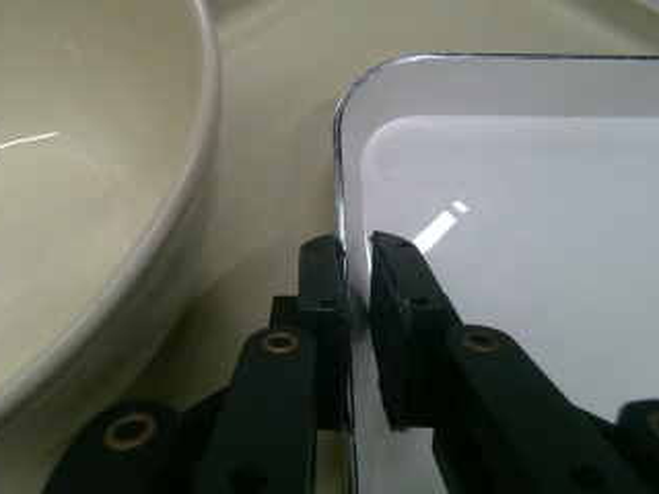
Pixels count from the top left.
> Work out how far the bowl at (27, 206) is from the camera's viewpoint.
It's 12.8 centimetres away.
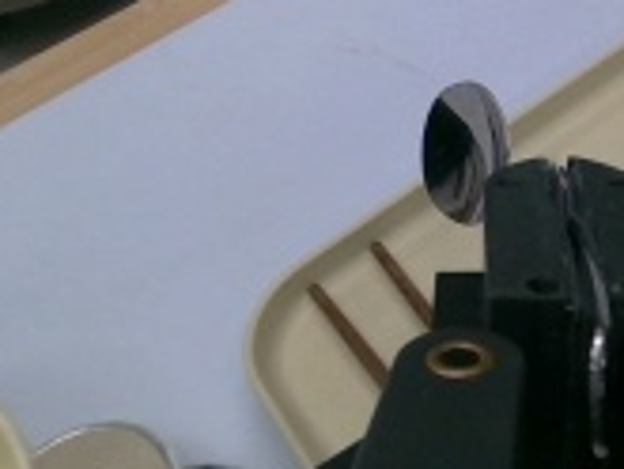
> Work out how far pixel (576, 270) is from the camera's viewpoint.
It's 8.7 centimetres away.
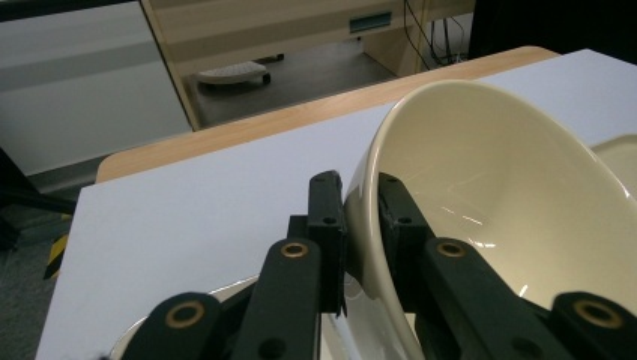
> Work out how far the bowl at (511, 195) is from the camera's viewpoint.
It's 13.6 centimetres away.
